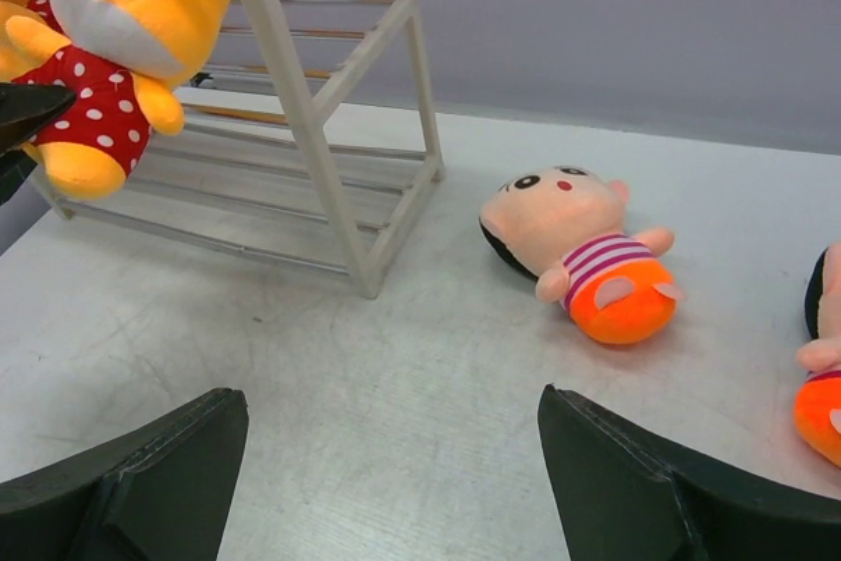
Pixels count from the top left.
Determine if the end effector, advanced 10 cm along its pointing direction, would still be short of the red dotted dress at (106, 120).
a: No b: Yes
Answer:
b
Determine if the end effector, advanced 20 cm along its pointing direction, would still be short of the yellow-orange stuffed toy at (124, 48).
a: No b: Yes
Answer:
b
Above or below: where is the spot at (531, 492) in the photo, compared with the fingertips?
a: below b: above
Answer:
a
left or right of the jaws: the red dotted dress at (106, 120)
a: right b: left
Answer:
b
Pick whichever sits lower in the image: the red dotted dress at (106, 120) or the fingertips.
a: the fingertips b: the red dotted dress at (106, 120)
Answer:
a
